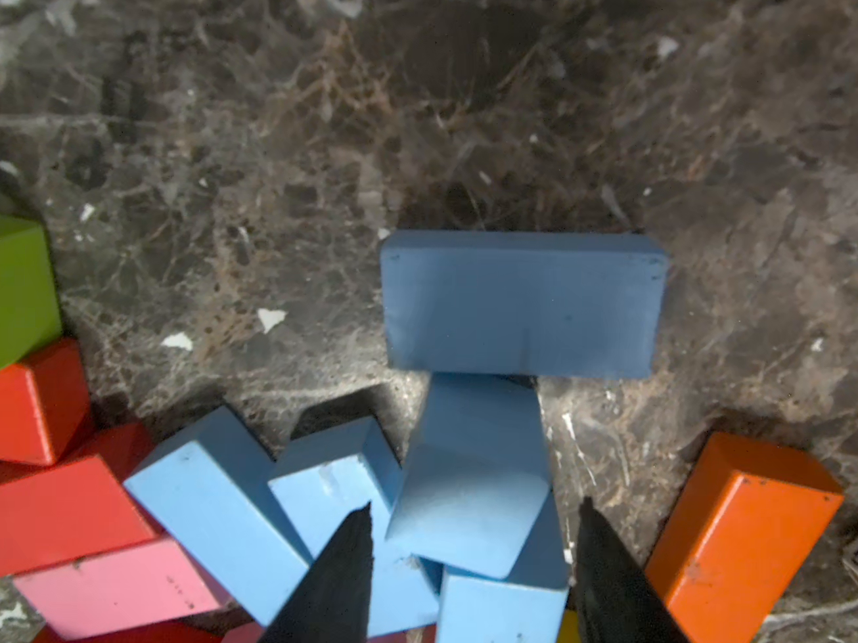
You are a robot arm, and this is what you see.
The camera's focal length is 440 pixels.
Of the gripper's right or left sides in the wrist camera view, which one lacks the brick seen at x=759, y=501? Left.
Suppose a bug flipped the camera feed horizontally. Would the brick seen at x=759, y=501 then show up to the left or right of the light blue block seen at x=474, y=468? Left.
